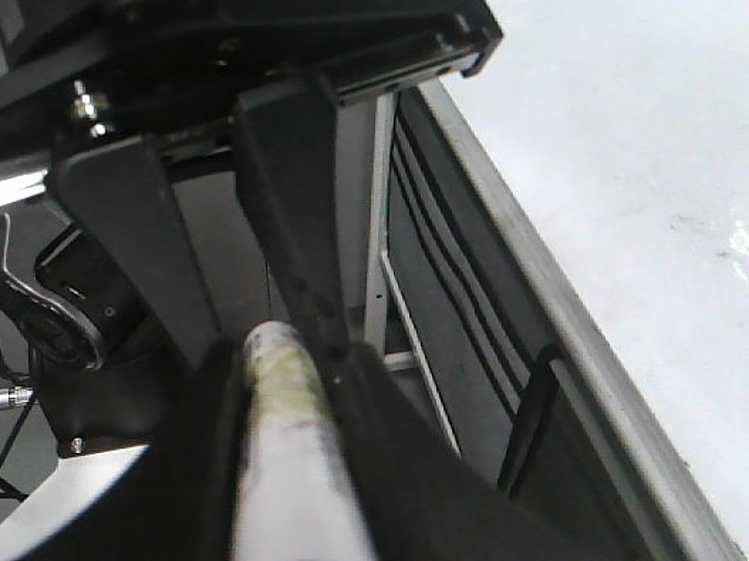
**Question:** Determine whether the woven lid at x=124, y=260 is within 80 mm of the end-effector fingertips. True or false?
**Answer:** I don't see the woven lid anywhere in the frame.

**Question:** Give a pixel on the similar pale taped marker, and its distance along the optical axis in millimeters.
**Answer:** x=282, y=449, 76 mm

